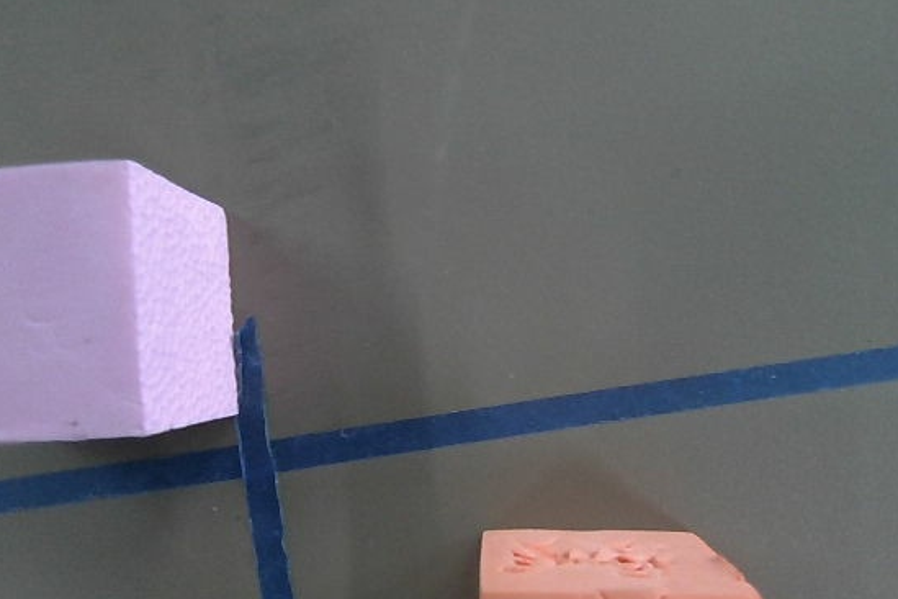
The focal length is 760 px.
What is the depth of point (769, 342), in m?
0.22
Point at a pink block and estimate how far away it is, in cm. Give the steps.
Position in the image: (100, 318)
Edge pixels: (86, 162), (101, 436)
Size in pixels = √((101 − 86)² + (436 − 162)²) = 274 px
Real size ≈ 5.9 cm
Depth = focal length × real size ÷ size in pixels = 760 × 5.9 ÷ 274 = 16.4 cm
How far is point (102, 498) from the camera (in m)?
0.22
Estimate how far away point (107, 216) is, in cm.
16.4
